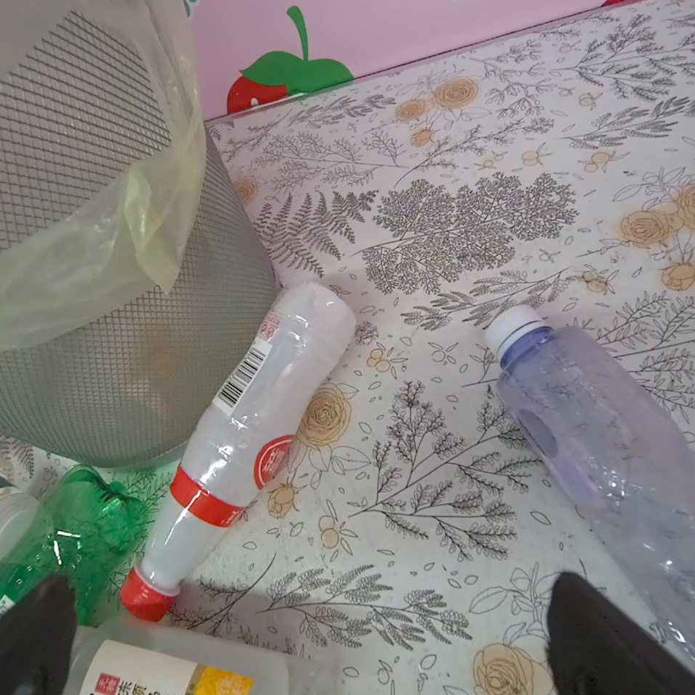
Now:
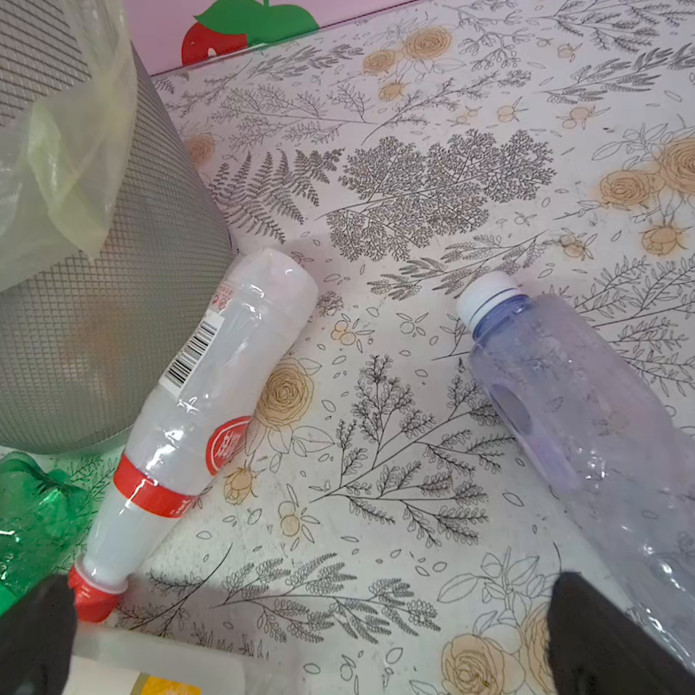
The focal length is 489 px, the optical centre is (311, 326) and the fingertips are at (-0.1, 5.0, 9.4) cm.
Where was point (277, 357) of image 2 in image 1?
[317, 382]
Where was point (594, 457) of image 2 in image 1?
[616, 478]
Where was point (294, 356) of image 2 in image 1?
[332, 382]
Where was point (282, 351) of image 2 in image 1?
[322, 377]
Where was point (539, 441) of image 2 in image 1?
[565, 463]
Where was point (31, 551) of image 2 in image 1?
[92, 556]
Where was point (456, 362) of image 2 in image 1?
[485, 389]
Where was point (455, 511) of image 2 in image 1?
[485, 528]
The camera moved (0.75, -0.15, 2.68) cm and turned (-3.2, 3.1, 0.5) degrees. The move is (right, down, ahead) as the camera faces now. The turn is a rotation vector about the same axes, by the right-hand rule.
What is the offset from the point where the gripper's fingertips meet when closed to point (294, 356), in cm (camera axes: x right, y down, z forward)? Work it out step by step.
In image 1: (332, 382)
Lens distortion: small
Corrected for the turn = (332, 382) rotated by (3.2, -3.1, -0.5) degrees = (306, 354)
Shift in x = 306 − 294 = 12 px
Pixels from centre = 306 − 311 = -5 px
Depth = (focal length × move right − pixels from centre × move ahead) ÷ shift = (489 × 0.75 − (-5) × 2.68) ÷ 12 = (366.75 − (-13.4)) ÷ 12 = 380.15 ÷ 12 = 31.7 cm
Right of the camera = (x − centre x) × depth ÷ focal length = (294 − 311) × 31.7 ÷ 489 = -1.1 cm
Down from the camera = (y − centre y) × depth ÷ focal length = (356 − 326) × 31.7 ÷ 489 = 1.9 cm
From the fingertips = (right, down, depth) − fingertips = (-1.1, 1.9, 31.7) − (-0.1, 5.0, 9.4) = (-1.0, -3.1, 22.3) cm
Would the fingertips close on that exact spot? no
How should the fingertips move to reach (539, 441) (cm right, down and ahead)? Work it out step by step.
In image 1: (565, 463)
Lens distortion: small, but non-square pixels can throw off triangulation
Depth by eye ≈ 22.2 cm
Right of the camera ≈ 10.4 cm
Down from the camera ≈ 4.9 cm
From the fingertips = (right, down, depth) − fingertips = (10.4, 4.9, 22.2) − (-0.1, 5.0, 9.4) = (10.5, -0.1, 12.8) cm
Would the fingertips close on that exact spot? no
